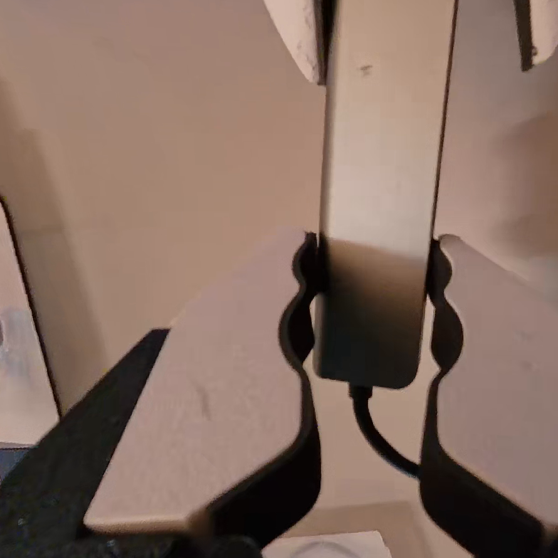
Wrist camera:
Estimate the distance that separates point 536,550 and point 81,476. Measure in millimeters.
60
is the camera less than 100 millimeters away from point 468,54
no
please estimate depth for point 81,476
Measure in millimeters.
73
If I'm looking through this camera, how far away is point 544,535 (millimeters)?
56
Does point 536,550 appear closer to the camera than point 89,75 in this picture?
yes
